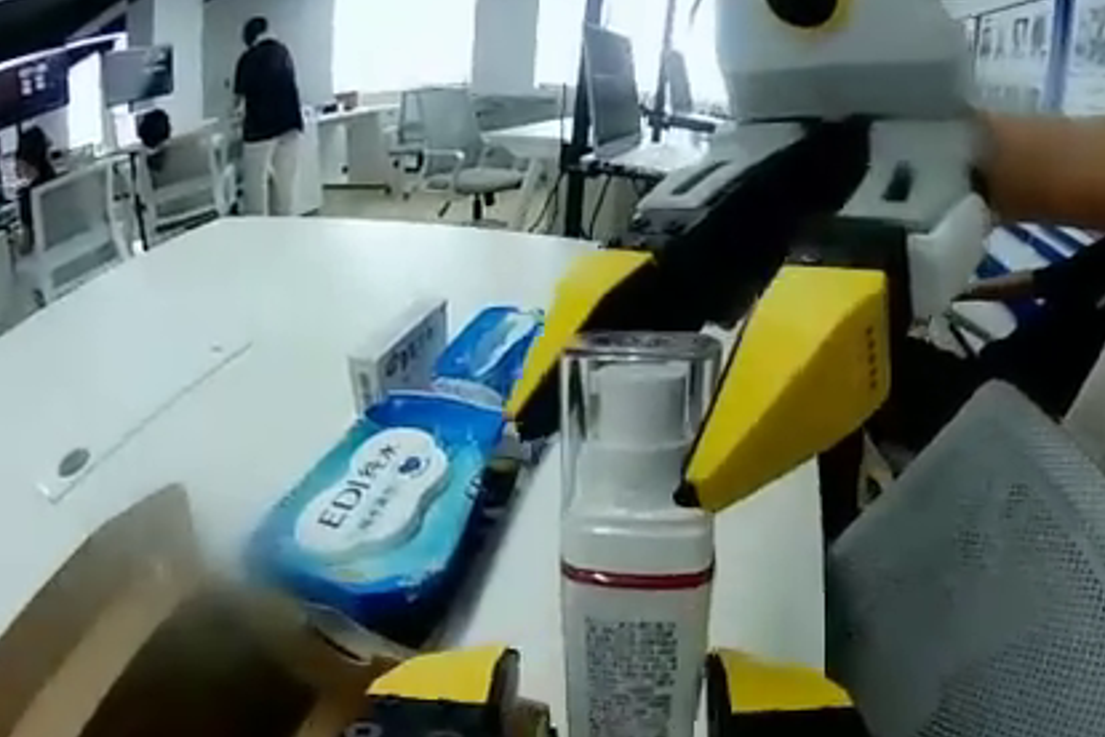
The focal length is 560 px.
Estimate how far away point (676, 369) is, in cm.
9.0
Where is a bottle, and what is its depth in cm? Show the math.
Location: (636, 388)
Opposite edges: (561, 579), (710, 581)
Size in pixels = sqrt((710 - 561)^2 + (581 - 579)^2) = 149 px
Real size: about 2.6 cm
Distance = focal length * real size / size in pixels = 560 * 2.6 / 149 = 9.8 cm
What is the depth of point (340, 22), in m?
3.88
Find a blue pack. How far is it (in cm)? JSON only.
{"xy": [364, 538], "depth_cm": 26.5}
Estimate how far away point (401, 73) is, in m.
4.06
